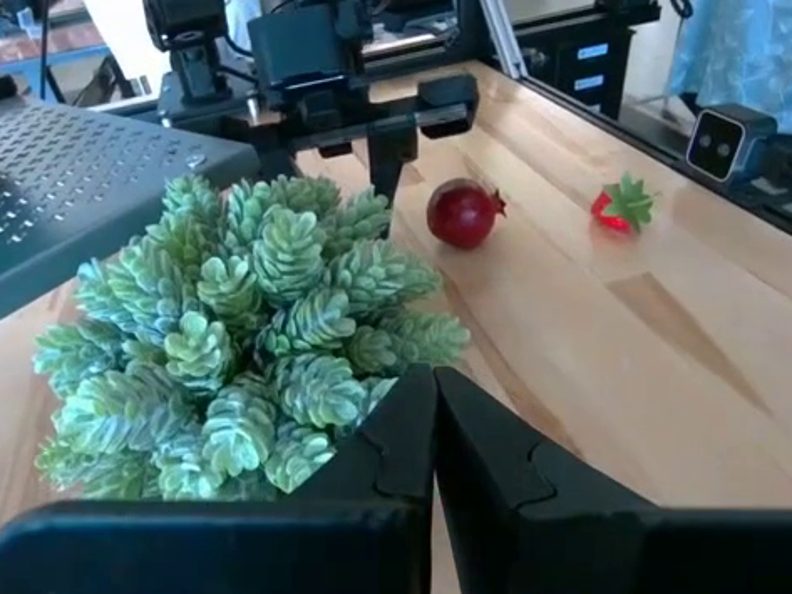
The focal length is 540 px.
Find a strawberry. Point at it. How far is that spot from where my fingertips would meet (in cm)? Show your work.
Where the fingertips would meet: pixel (432, 401), depth ≈ 11.0 cm
Strawberry: pixel (622, 206), depth ≈ 39.0 cm
Forward = object depth - fingertip depth = 39.0 - 11.0 = 28.0 cm
Right of the fingertips ≈ 16.3 cm
Down from the fingertips ≈ -9.1 cm
Distance = √(forward² + right² + down²) = √(28.0² + 16.3² + (-9.1)²) = 33.7 cm
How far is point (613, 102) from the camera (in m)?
0.892
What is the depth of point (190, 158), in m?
0.234
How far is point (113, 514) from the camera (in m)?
0.035
